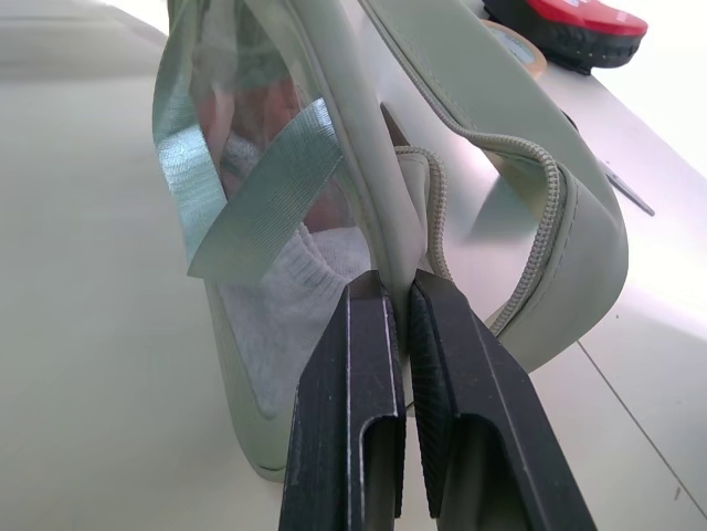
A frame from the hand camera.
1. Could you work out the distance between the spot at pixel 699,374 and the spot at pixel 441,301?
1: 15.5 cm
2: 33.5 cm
2
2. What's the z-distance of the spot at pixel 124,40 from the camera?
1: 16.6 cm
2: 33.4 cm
2
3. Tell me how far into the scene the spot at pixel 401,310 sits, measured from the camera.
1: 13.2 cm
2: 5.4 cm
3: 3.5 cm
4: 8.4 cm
4
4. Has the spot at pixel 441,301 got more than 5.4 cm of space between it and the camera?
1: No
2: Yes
2
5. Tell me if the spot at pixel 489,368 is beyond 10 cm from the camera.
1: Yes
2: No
2
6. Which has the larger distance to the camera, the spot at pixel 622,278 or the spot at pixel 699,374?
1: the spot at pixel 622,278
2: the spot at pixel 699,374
2
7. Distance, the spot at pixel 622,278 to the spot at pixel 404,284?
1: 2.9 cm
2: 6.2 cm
2
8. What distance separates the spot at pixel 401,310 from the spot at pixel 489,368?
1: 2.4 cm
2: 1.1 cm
1
